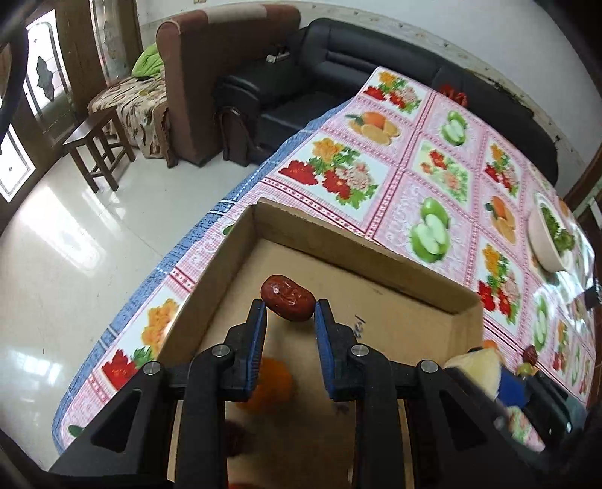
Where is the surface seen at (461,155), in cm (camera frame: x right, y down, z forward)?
(28.0, -14.8, 28.1)

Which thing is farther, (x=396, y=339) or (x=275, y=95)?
(x=275, y=95)

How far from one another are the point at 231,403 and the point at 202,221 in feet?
0.50

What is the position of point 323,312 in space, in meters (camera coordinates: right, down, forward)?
(0.016, 0.031, 0.107)

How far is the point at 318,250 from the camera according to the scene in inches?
6.80

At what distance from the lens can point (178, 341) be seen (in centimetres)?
11.6

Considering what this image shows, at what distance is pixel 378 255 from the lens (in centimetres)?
15.1

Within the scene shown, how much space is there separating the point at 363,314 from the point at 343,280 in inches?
1.19

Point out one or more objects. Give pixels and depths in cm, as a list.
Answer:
- red date (287, 303): 11.6 cm

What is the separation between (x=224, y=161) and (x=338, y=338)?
146.4cm

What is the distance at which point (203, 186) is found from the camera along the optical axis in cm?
124.8

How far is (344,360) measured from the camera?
0.07 meters

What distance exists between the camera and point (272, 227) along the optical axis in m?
0.17

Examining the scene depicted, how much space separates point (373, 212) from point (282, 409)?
7.39 inches

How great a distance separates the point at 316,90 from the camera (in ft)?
3.70

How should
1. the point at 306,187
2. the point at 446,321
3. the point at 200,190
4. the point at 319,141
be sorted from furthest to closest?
the point at 200,190
the point at 319,141
the point at 306,187
the point at 446,321

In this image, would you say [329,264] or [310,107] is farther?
[310,107]

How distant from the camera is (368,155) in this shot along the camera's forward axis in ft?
0.84
